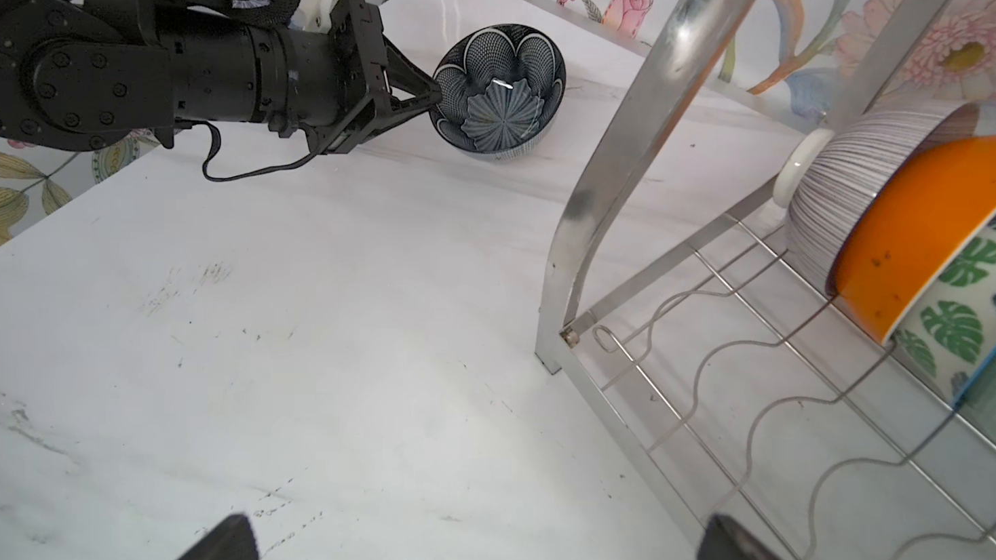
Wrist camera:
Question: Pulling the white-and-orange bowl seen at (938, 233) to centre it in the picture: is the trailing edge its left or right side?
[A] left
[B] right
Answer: B

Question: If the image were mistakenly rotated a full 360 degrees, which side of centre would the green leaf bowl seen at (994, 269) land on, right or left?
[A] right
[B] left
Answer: A

